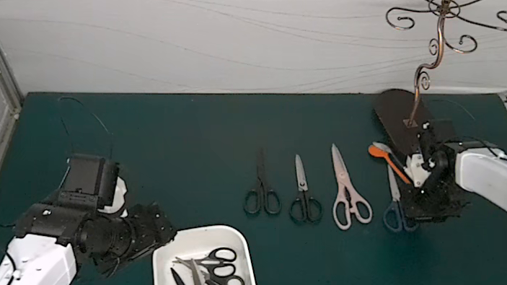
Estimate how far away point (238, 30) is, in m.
1.14
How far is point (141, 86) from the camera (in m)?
1.26
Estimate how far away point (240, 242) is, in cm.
92.5
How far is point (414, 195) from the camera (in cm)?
94.8
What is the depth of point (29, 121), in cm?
124.8
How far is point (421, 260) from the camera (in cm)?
99.8
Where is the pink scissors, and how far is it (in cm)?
(350, 205), 104.5 cm
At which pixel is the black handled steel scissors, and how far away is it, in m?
(306, 208), 1.033 m
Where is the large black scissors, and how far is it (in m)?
(265, 198), 1.061 m
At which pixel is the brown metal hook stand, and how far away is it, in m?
(407, 117), 1.162 m
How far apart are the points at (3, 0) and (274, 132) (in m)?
0.62
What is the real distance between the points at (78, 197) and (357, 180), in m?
0.61
